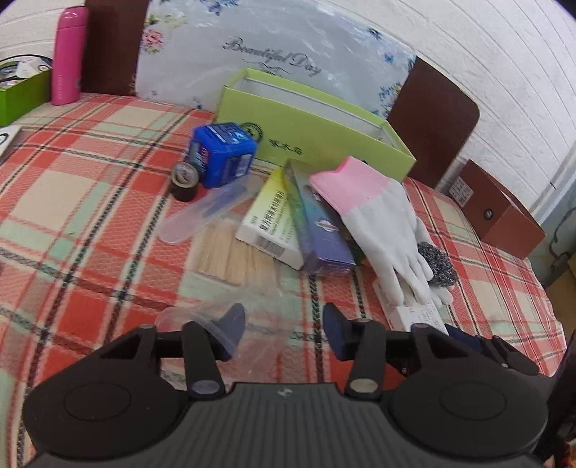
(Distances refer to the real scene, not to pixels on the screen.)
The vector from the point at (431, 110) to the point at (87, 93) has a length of 70.7 cm.
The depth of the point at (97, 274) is 17.1 cm.
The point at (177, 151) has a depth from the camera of 30.6 cm.
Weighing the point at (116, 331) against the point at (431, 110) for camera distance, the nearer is the point at (116, 331).
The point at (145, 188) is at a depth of 24.9 cm.
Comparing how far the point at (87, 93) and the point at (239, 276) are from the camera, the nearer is the point at (239, 276).
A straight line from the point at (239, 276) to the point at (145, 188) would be 14.0 cm long.
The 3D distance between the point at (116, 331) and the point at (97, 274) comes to 5.2 cm.
